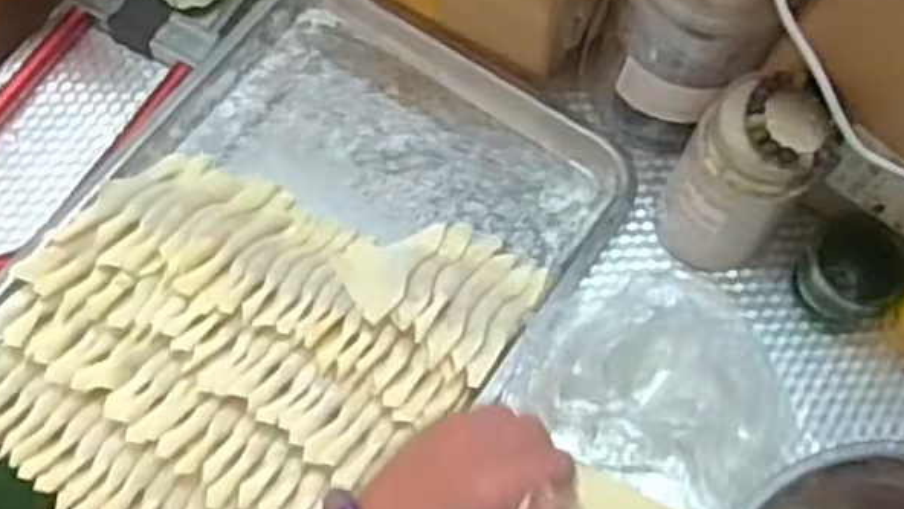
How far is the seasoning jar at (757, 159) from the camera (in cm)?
66.0
